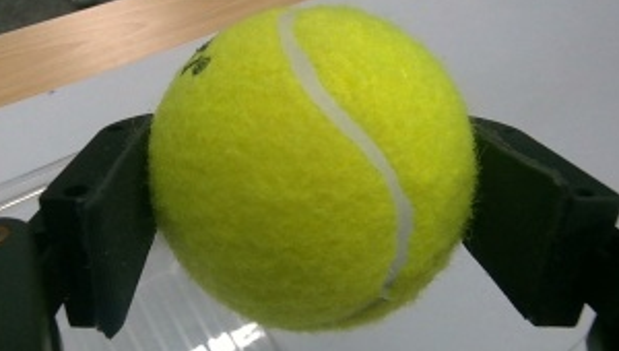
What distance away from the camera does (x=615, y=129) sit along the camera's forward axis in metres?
0.336

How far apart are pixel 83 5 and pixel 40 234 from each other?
1.558 meters

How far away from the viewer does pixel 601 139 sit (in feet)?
1.077

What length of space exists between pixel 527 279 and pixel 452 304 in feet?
0.532

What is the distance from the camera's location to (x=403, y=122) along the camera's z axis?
0.064 m

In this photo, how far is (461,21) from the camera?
1.266 ft

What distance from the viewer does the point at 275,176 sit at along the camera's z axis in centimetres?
6.1

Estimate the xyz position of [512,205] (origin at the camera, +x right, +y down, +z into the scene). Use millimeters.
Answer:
(39, 6, 90)

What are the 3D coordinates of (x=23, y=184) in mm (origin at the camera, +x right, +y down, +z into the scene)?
(-159, 5, 237)

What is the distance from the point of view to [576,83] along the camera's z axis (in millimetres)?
359

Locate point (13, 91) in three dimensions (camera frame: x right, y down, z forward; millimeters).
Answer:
(-213, -60, 307)

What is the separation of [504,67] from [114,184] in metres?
0.347

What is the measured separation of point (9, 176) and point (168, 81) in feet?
0.375

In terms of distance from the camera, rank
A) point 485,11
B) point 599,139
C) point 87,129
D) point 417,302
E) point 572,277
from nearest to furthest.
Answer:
point 572,277
point 417,302
point 87,129
point 599,139
point 485,11

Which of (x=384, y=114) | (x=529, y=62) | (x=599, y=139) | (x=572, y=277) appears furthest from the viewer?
(x=529, y=62)

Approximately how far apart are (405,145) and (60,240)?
0.057 metres

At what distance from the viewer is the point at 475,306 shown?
0.239 meters

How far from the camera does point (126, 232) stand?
0.083 metres

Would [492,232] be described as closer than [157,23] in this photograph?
Yes

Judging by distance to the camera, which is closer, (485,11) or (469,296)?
(469,296)

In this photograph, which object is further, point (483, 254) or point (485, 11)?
point (485, 11)

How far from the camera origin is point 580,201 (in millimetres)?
77
